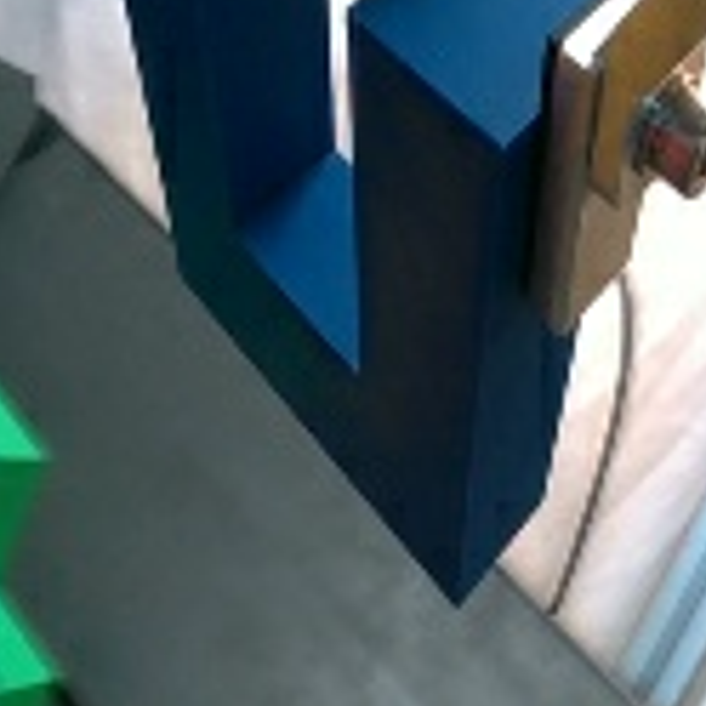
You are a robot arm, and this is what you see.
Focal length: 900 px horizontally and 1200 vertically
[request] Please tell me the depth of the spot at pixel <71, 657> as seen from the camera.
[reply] 477mm
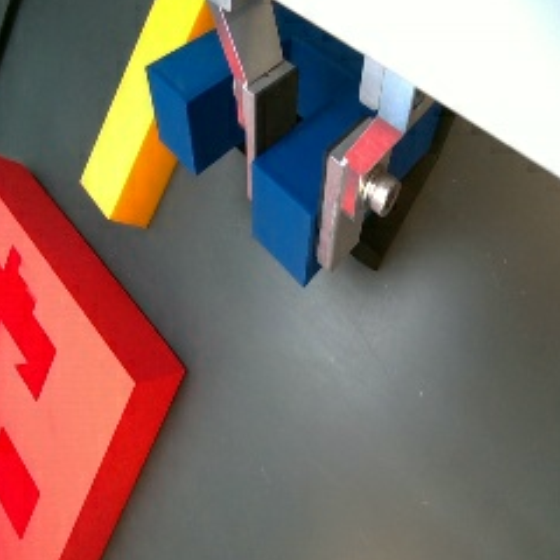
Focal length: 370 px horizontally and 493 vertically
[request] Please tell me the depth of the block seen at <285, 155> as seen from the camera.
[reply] 153mm
